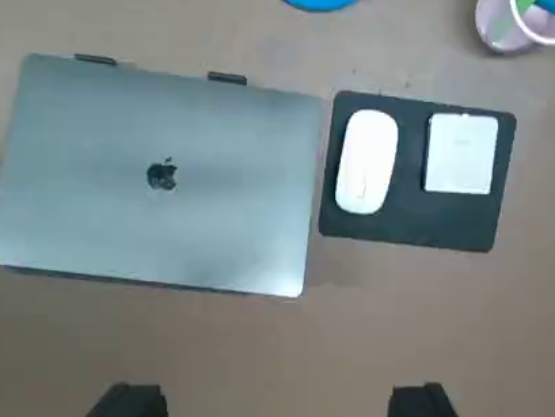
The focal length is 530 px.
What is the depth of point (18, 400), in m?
0.62
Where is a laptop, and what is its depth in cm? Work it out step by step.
Position in the image: (140, 175)
Opposite edges: (4, 158), (312, 194)
Size in the image = √((312 - 4)² + (194 - 158)²) = 310 px
True size ≈ 30.2 cm
Depth = focal length × true size / size in the image = 530 × 30.2 / 310 = 51.6 cm
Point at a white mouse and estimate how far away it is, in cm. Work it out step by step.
Position in the image: (369, 148)
Opposite edges: (358, 214), (376, 111)
Size in the image = √((376 - 358)² + (214 - 111)²) = 105 px
True size ≈ 11.3 cm
Depth = focal length × true size / size in the image = 530 × 11.3 / 105 = 57.0 cm
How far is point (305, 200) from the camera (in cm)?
53.4
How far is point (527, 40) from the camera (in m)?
0.52
